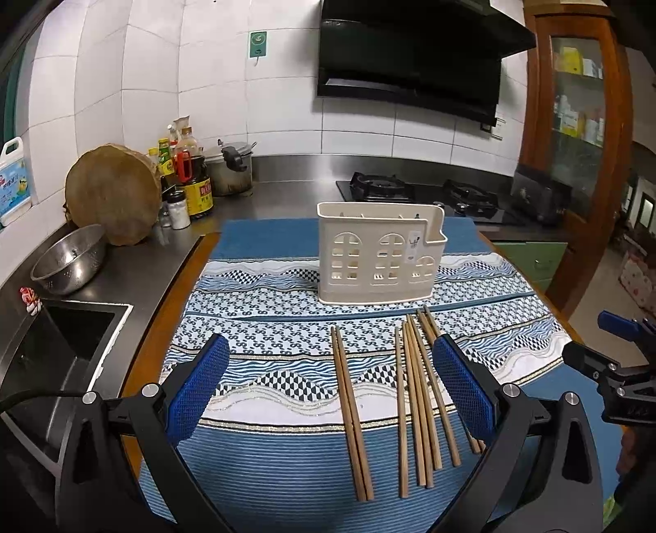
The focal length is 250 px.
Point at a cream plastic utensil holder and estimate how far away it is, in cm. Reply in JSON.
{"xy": [379, 252], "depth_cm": 34.3}
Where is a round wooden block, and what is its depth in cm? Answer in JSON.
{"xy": [130, 206], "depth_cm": 50.6}
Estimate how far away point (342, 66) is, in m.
0.770
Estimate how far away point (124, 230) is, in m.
0.533
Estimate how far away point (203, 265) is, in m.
0.473
